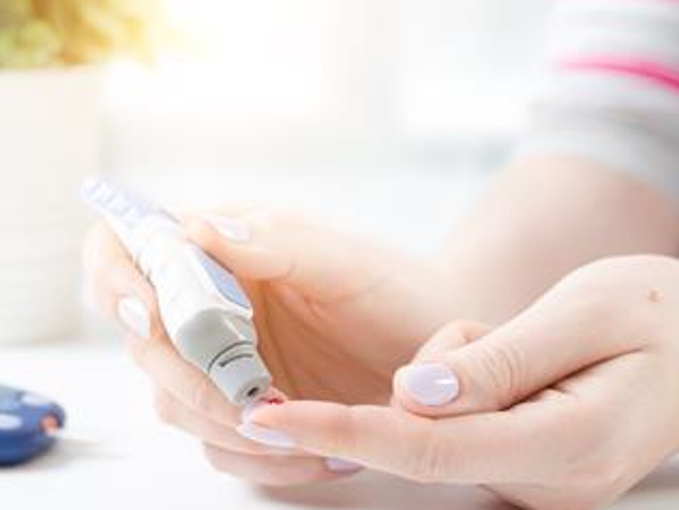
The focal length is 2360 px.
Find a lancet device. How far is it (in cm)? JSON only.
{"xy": [189, 292], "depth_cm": 76.0}
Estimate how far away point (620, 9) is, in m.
1.05
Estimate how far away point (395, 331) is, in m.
0.84
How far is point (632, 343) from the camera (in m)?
0.76
